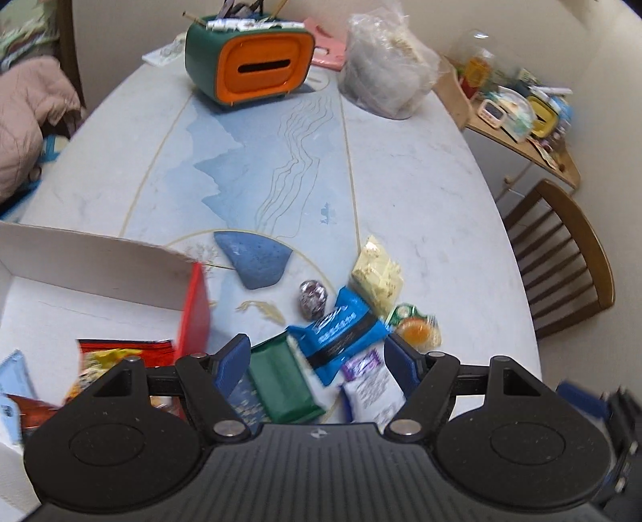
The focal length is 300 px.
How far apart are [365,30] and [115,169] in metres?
0.496

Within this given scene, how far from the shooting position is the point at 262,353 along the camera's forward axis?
26.9 centimetres

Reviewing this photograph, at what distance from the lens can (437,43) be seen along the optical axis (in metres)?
0.691

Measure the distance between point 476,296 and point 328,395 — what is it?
0.840ft

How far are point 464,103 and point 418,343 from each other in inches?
25.70

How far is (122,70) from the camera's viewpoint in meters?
0.719

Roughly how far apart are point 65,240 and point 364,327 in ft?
0.929

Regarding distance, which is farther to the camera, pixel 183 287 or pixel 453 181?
pixel 453 181

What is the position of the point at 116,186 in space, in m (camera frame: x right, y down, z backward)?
(-0.267, -0.108, -0.323)

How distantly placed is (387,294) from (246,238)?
16.9cm

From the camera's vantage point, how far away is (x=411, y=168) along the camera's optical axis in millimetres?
489

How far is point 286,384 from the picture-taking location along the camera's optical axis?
0.857ft

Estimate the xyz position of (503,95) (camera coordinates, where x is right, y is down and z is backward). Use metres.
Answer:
(0.558, -0.517, -0.663)

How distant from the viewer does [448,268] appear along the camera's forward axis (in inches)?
15.64

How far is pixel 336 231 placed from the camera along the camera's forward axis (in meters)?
0.376

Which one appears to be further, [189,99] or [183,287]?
[189,99]

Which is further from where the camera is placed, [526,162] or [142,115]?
[526,162]

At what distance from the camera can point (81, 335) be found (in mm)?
230

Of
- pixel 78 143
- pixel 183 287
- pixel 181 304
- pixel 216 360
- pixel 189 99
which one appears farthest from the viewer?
pixel 189 99

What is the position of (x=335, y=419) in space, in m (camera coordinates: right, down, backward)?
(0.017, 0.147, -0.265)

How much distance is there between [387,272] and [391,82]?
40.9 cm

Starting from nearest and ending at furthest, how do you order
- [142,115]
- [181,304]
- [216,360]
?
1. [216,360]
2. [181,304]
3. [142,115]

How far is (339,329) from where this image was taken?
0.278m
